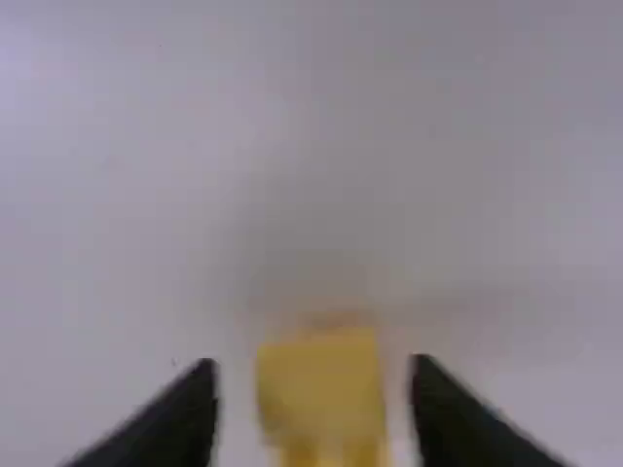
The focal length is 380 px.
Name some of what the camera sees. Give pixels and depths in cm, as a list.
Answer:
- yellow block [321,384]: 8.9 cm

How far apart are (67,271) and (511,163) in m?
0.131

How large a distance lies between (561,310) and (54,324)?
15.7 centimetres

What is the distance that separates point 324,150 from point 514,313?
7.2cm

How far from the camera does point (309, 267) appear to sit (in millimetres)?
108

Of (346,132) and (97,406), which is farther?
(97,406)

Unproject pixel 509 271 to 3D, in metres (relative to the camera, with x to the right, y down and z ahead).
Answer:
(0.054, 0.009, 0.104)

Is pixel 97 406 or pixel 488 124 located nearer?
pixel 488 124

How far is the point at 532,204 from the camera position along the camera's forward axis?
0.098 metres

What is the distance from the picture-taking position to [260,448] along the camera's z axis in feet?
0.452

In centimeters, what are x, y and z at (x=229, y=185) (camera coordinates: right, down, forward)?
(-2.2, -1.4, 10.3)

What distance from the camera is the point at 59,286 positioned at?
0.391 ft

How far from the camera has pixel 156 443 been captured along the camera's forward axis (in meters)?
0.073

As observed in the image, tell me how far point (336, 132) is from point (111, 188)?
0.210 ft

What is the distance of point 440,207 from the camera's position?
0.099m

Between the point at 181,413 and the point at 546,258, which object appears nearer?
the point at 181,413

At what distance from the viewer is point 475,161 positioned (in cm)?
9.4

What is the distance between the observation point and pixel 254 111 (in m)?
0.095
